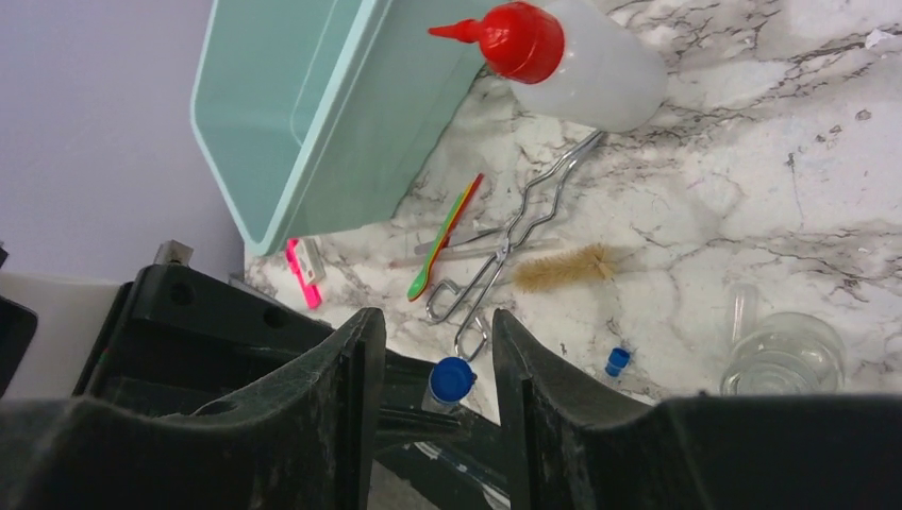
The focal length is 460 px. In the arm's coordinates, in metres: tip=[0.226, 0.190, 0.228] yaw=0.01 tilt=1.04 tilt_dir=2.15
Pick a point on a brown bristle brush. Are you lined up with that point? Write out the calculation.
Brown bristle brush: at (578, 266)
Where the gripper would land if lowered vertically: (669, 269)
Offset right in the image ≈ -0.063 m
Offset up in the image ≈ 0.001 m
Image right, in the arm's axes = (cos(yaw), sin(yaw)) = (cos(0.01), sin(0.01)) = (1.000, 0.010)
Image up, in the arm's axes = (-sin(yaw), cos(yaw)) = (-0.010, 1.000)
Move = offset right * image right + offset up * image up = -0.063 * (1.000, 0.010) + 0.001 * (-0.010, 1.000) = (-0.063, 0.000) m
Target = tip + move = (0.226, 0.190) + (-0.063, 0.000) = (0.163, 0.190) m
Length of the move = sqrt((-0.063)^2 + 0.000^2) = 0.063 m
Lined up (within 0.02 m)? 0.063 >= 0.02, so no
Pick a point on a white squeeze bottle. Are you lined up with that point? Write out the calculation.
White squeeze bottle: at (587, 77)
Where the gripper would land if lowered vertically: (669, 269)
Offset right in the image ≈ -0.006 m
Offset up in the image ≈ 0.104 m
Image right, in the arm's axes = (cos(yaw), sin(yaw)) = (cos(0.01), sin(0.01)) = (1.000, 0.010)
Image up, in the arm's axes = (-sin(yaw), cos(yaw)) = (-0.010, 1.000)
Move = offset right * image right + offset up * image up = -0.006 * (1.000, 0.010) + 0.104 * (-0.010, 1.000) = (-0.007, 0.104) m
Target = tip + move = (0.226, 0.190) + (-0.007, 0.104) = (0.219, 0.294) m
Length of the move = sqrt((-0.007)^2 + 0.104^2) = 0.104 m
Lined up (within 0.02 m)? 0.104 >= 0.02, so no
